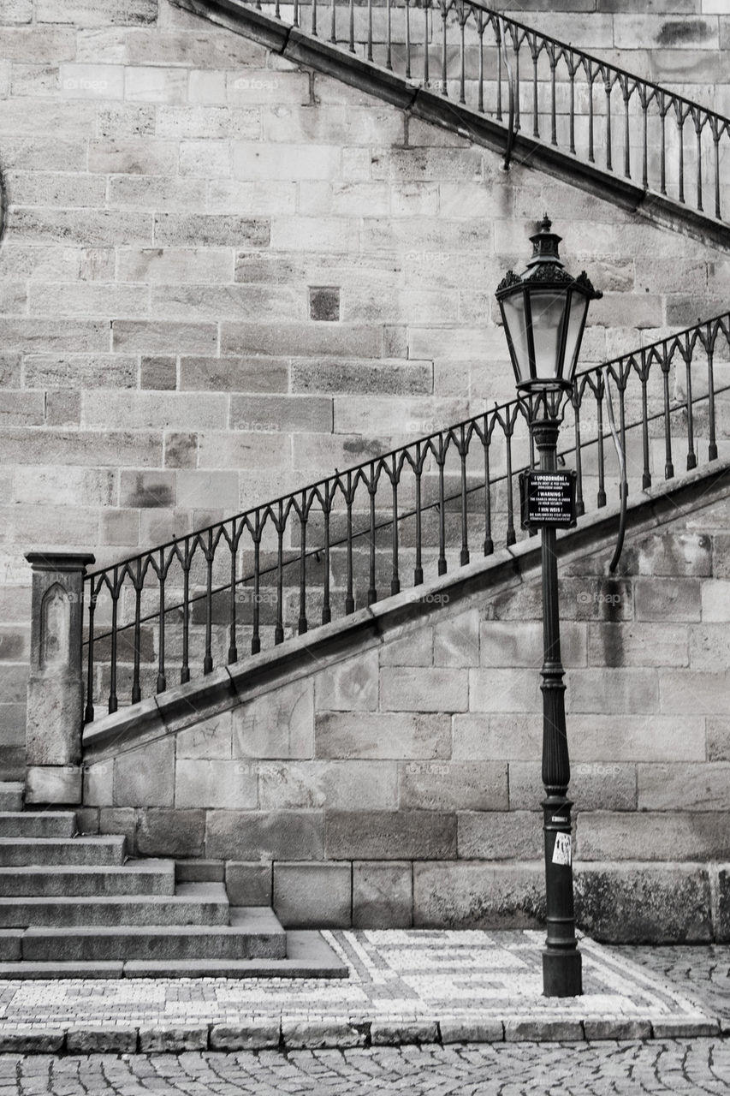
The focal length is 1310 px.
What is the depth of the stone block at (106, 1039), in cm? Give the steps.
Opposite edges: (65, 1041), (138, 1040)
True size ≈ 34.9 cm
Size in pixels = √((138 - 65)² + (1041 - 1040)²) = 73 px
Depth = focal length · true size / size in pixels = 1310 · 34.9 / 73 = 626.3 cm
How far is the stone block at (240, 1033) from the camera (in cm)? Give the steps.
Opposite edges: (208, 1038), (280, 1032)
True size ≈ 35.5 cm
Size in pixels = √((280 - 208)² + (1038 - 1032)²) = 72 px
Depth = focal length · true size / size in pixels = 1310 · 35.5 / 72 = 645.9 cm
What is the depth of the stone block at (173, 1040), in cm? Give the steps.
Opposite edges: (138, 1039), (208, 1039)
True size ≈ 33.8 cm
Size in pixels = 208 - 138 = 70 px
Depth = focal length · true size / size in pixels = 1310 · 33.8 / 70 = 632.5 cm
